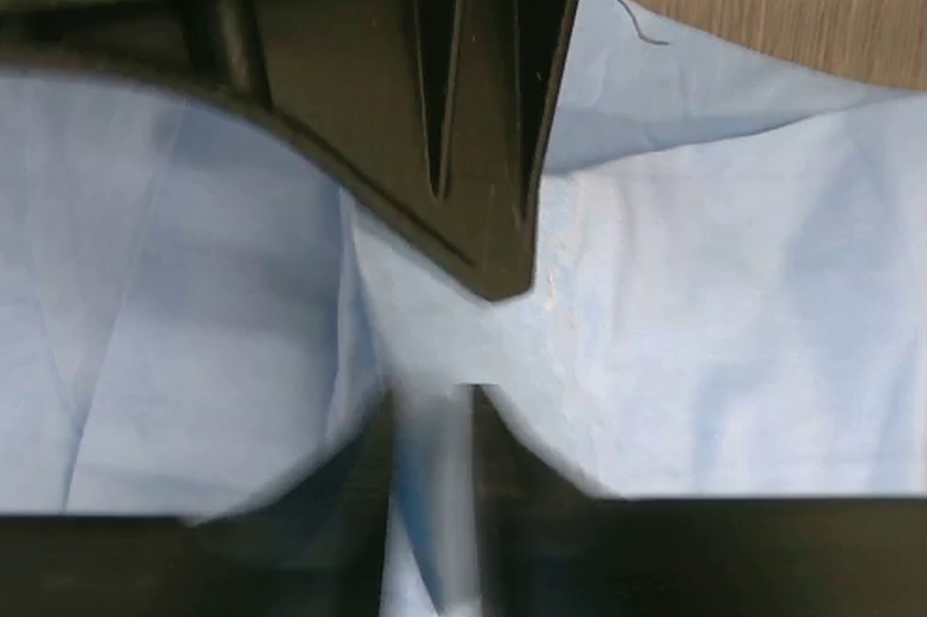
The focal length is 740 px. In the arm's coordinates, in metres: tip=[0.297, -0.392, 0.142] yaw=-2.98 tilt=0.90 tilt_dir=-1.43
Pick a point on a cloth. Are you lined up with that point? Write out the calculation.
Cloth: at (124, 310)
Spot straight below the gripper: (432, 364)
Error right in the picture: about -0.108 m
Error up in the picture: about 0.020 m
Picture right, in the arm's axes = (cos(yaw), sin(yaw)) = (cos(-2.98), sin(-2.98)) = (-0.987, -0.161)
Picture up, in the arm's axes = (-sin(yaw), cos(yaw)) = (0.161, -0.987)
Move = error right * picture right + error up * picture up = -0.108 * (-0.987, -0.161) + 0.020 * (0.161, -0.987) = (0.110, -0.002) m
Target = tip + move = (0.297, -0.392) + (0.110, -0.002) = (0.407, -0.394) m
Distance to move = sqrt(0.110^2 + (-0.002)^2) = 0.110 m
Lined up (within 0.02 m)? 0.110 >= 0.02, so no
